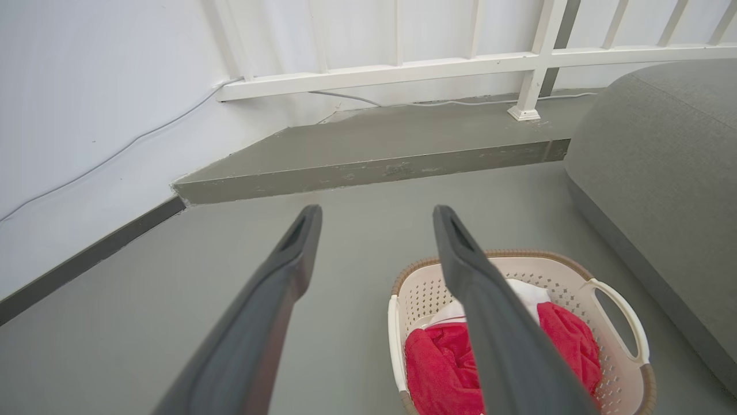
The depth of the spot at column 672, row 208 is 0.37 meters.
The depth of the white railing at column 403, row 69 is 0.70 meters.
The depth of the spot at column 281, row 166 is 0.72 meters.
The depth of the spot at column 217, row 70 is 0.67 meters.
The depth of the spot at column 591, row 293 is 0.35 meters.
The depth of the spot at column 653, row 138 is 0.40 meters.
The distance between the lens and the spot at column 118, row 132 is 0.56 meters.
